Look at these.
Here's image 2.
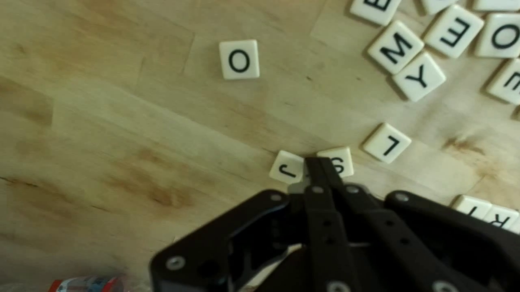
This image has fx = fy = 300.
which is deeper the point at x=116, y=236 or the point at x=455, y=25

point at x=116, y=236

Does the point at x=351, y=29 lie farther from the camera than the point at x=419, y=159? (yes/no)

no

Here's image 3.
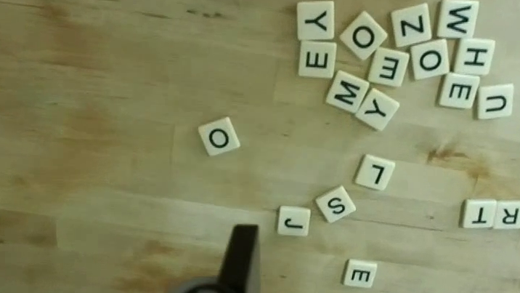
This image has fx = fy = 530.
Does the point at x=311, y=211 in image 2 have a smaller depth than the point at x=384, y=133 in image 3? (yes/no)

yes

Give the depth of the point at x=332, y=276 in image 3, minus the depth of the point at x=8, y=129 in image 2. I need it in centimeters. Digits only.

15.3

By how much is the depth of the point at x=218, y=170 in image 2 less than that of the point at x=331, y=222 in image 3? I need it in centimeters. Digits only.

13.4

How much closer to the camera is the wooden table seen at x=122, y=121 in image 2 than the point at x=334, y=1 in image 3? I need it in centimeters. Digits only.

10.1

